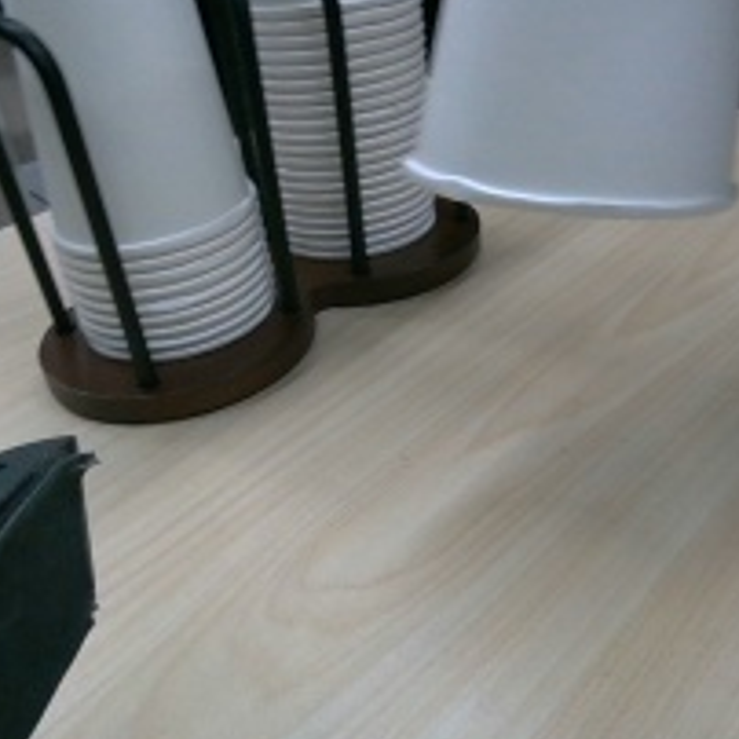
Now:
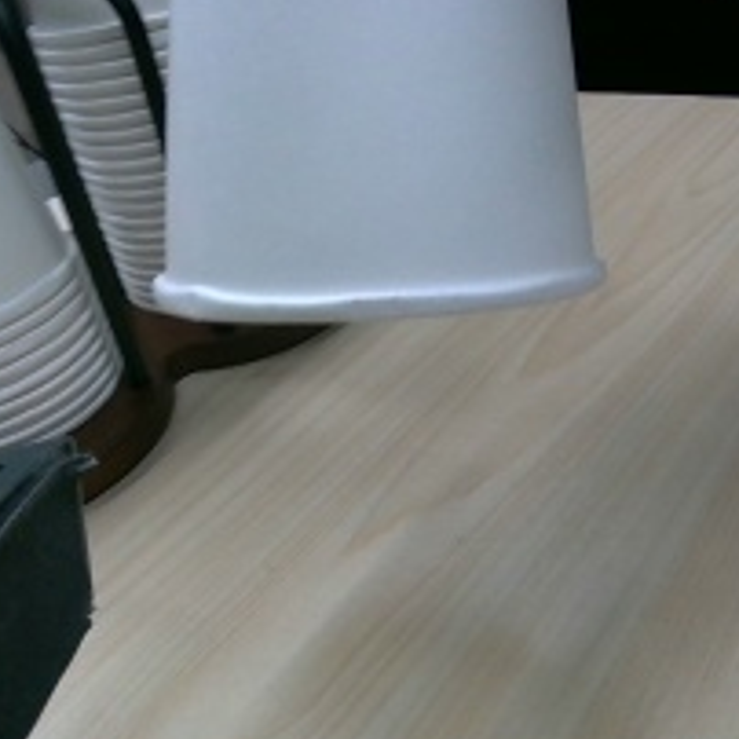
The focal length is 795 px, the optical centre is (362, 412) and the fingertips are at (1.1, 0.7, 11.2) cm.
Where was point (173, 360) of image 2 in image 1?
[316, 295]
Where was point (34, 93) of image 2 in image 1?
[245, 58]
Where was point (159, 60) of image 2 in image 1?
[348, 35]
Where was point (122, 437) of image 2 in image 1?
[274, 350]
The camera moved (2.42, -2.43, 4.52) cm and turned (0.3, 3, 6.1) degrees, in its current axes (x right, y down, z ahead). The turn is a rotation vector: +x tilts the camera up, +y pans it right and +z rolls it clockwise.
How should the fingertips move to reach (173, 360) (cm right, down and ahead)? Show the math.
Same point in image 1: (316, 295)
Lens distortion: small
Without the rotation = (316, 295) rotated by (-0.3, -3, -6.1) degrees = (262, 306)
Disparity in x = 262 - 173 = 89 px
Pixels from centre = 262 - 362 = -100 px
Depth = (focal length × move right - pixels from centre × move ahead) / disparity = (795 × 2.42 - (-100) × 4.52) / 89 = (1923.9 - (-452)) / 89 = 2375.9 / 89 = 26.7 cm
Right of the camera = (x - centre x) × depth / focal length = (173 - 362) × 26.7 / 795 = -6.3 cm
Down from the camera = (y - centre y) × depth / focal length = (360 - 412) × 26.7 / 795 = -1.7 cm
Offset = (right, down, depth) - fingertips = (-6.3, -1.7, 26.7) - (1.1, 0.7, 11.2) = (-7.4, -2.4, 15.5) cm
Between the fingers? no
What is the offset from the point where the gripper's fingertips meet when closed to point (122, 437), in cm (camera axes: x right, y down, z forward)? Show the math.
Same point in image 1: (274, 350)
Lens distortion: small
Without the rotation = (274, 350) rotated by (-0.3, -3, -6.1) degrees = (226, 366)
Disparity in x = 226 - 122 = 104 px
Pixels from centre = 226 - 362 = -136 px
Depth = (focal length × move right - pixels from centre × move ahead) / disparity = (795 × 2.42 - (-136) × 4.52) / 104 = (1923.9 - (-614.72)) / 104 = 2538.62 / 104 = 24.4 cm
Right of the camera = (x - centre x) × depth / focal length = (122 - 362) × 24.4 / 795 = -7.4 cm
Down from the camera = (y - centre y) × depth / focal length = (437 - 412) × 24.4 / 795 = 0.8 cm
Offset = (right, down, depth) - fingertips = (-7.4, 0.8, 24.4) - (1.1, 0.7, 11.2) = (-8.5, 0.1, 13.2) cm
Between the fingers? no
